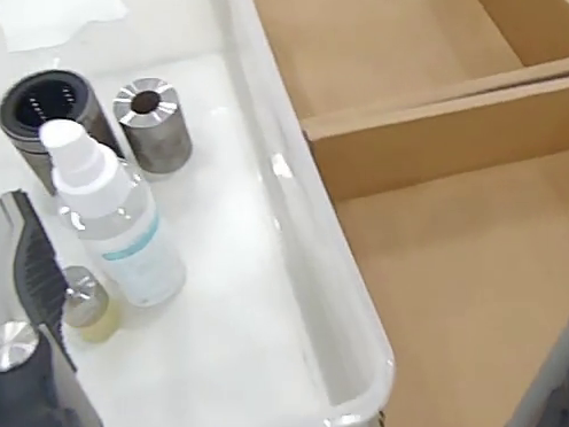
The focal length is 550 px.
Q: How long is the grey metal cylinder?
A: 6.2 cm
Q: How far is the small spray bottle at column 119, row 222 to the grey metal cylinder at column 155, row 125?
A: 9.4 cm
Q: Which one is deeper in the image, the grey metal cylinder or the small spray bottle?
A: the grey metal cylinder
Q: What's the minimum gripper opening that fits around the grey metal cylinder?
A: 3.6 cm
